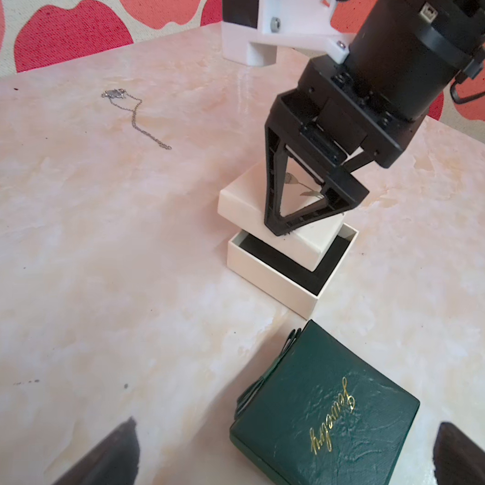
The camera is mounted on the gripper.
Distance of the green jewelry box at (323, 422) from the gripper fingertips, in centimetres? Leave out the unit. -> 9.3
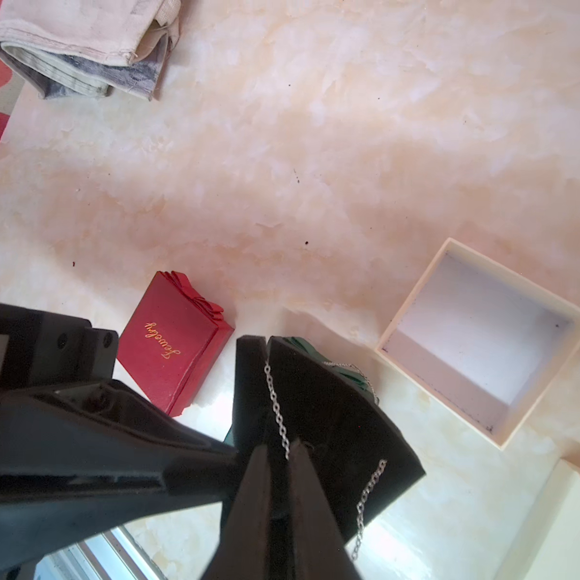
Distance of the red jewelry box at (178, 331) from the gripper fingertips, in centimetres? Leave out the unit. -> 19.3
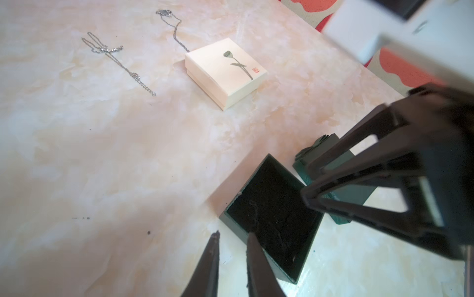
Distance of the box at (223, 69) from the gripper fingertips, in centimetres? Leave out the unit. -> 20.4
